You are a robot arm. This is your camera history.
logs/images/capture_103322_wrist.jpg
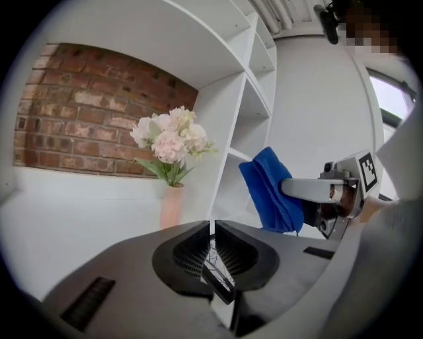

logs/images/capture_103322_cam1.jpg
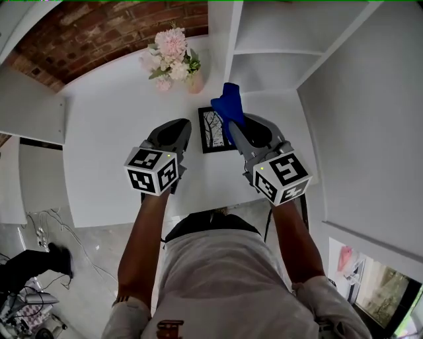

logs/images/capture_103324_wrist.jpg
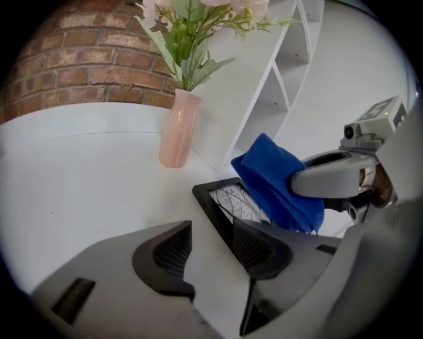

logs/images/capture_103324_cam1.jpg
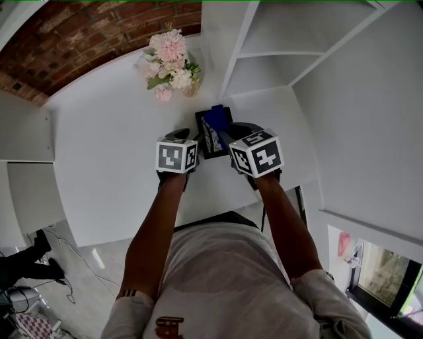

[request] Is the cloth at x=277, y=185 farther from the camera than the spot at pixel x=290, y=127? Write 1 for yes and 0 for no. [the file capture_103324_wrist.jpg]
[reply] 0
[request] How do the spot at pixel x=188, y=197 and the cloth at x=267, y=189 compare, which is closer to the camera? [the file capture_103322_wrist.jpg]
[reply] Going with the cloth at x=267, y=189.
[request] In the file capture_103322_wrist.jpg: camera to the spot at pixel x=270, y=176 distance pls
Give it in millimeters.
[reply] The camera is 133 millimeters from the spot at pixel x=270, y=176.
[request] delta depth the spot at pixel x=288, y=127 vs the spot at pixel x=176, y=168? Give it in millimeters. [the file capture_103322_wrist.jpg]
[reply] By about 305 millimeters.
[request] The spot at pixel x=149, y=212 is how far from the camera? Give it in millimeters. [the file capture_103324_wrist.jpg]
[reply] I'd estimate 99 millimeters.
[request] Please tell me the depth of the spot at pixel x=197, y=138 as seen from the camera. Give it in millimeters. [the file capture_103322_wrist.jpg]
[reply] Maybe 141 millimeters.
